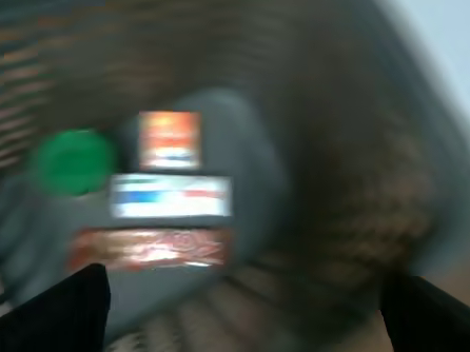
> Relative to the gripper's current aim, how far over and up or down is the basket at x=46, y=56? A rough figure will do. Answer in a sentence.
161 millimeters to the left and 28 millimeters up should do it.
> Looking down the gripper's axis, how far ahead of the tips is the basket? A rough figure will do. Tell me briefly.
220 millimeters ahead.
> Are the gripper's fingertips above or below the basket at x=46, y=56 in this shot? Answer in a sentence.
The gripper's fingertips appear below the basket at x=46, y=56 in the shot.
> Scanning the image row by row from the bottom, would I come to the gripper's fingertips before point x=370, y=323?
No.
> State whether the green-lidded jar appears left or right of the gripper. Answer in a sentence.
The answer is left.
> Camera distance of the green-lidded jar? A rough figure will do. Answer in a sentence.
I'd say 393 millimeters.
